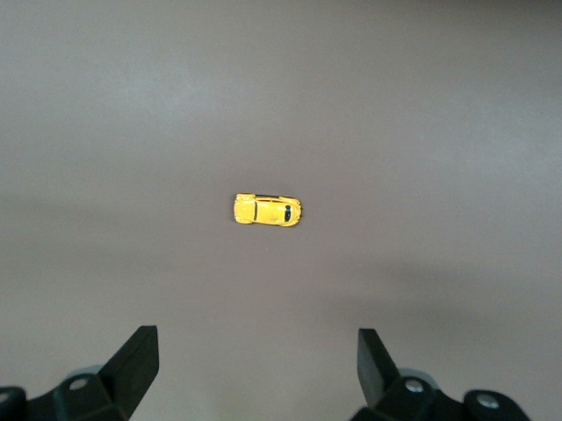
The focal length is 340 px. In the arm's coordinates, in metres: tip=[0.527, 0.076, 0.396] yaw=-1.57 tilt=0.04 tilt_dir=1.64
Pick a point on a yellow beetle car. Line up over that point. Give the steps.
Yellow beetle car: at (279, 210)
Going straight down, the gripper lands at: (284, 221)
Offset right in the picture ≈ -0.007 m
Offset up in the picture ≈ 0.018 m
Picture right, in the arm's axes = (cos(yaw), sin(yaw)) = (cos(-1.57), sin(-1.57)) = (0.001, -1.000)
Picture up, in the arm's axes = (-sin(yaw), cos(yaw)) = (1.000, 0.001)
Move = offset right × picture right + offset up × picture up = -0.007 × (0.001, -1.000) + 0.018 × (1.000, 0.001) = (0.018, 0.007) m
New position = tip + move = (0.527, 0.076) + (0.018, 0.007) = (0.545, 0.083) m
Length of the move = √(0.018² + 0.007²) = 0.019 m
Already lined up (within 0.02 m)? 0.019 < 0.02, so yes
